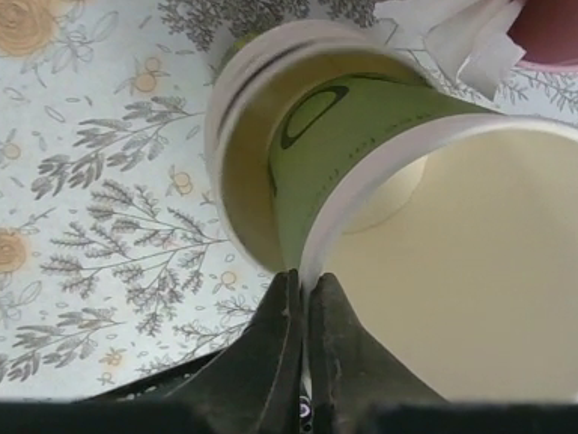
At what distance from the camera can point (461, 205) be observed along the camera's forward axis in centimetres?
20.2

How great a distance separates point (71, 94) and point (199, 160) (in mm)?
81

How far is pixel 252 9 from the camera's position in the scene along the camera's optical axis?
0.359 metres

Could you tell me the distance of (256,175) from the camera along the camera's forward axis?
22.5 cm

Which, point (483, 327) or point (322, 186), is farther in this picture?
point (483, 327)

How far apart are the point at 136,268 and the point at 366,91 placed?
263 millimetres

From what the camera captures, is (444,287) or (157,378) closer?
(444,287)

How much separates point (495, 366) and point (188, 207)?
25.4 cm

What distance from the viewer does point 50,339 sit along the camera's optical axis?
1.396 ft

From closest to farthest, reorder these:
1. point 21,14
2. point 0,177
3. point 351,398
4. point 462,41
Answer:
point 351,398
point 462,41
point 21,14
point 0,177

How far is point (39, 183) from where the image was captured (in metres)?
0.389

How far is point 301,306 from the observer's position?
0.124 meters

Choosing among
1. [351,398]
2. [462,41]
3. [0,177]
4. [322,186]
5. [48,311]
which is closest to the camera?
[351,398]

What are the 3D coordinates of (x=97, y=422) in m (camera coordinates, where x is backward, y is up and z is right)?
(-0.034, -0.011, -0.010)

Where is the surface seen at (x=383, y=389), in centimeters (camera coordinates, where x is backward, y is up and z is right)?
(-8.2, -2.2, 1.2)

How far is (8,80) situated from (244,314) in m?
0.197

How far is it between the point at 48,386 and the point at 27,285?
7.4 cm

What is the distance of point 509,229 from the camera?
0.188 metres

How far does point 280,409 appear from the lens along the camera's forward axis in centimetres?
7.6

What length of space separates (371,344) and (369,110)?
8.1 centimetres

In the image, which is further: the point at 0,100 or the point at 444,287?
the point at 0,100

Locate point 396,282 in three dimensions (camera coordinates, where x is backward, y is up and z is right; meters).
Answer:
(-0.203, -0.020, 0.034)

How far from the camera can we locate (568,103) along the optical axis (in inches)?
14.97
